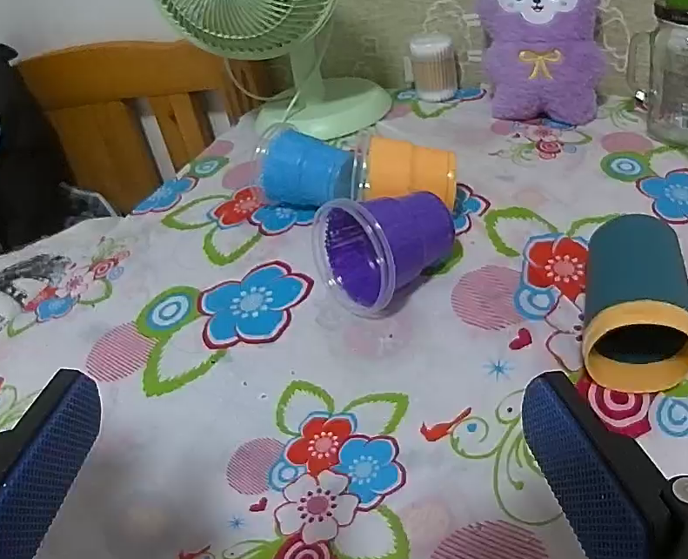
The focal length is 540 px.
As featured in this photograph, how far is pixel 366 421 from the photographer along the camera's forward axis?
29.7 centimetres

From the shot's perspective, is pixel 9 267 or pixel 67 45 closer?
pixel 9 267

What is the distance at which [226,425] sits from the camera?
0.309m

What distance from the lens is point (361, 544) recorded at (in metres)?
0.238

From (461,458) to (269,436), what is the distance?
10.9 centimetres

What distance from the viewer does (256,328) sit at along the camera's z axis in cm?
37.3

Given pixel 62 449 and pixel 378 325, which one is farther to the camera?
pixel 378 325

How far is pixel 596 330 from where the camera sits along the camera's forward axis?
0.260m

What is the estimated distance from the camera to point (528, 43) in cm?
50.2

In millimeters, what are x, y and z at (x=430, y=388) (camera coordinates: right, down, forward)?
(51, 64, 307)

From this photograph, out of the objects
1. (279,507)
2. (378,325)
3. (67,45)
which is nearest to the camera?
(279,507)

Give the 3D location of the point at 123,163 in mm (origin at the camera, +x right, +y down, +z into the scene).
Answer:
(-438, -225, 981)

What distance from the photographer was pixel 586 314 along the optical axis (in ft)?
0.929

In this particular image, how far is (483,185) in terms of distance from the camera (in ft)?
1.538

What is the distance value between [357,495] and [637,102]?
560 mm

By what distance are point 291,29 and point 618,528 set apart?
53.8 centimetres

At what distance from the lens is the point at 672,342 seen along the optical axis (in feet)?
0.896

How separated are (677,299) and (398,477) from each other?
0.568ft

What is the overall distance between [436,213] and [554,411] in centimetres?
27.0

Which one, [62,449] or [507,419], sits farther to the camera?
[507,419]

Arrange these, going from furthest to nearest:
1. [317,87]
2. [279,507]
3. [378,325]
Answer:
1. [317,87]
2. [378,325]
3. [279,507]

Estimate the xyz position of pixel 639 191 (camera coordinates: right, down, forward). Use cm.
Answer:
(26.2, -7.1, 41.6)

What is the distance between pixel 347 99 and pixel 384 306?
1.238 ft
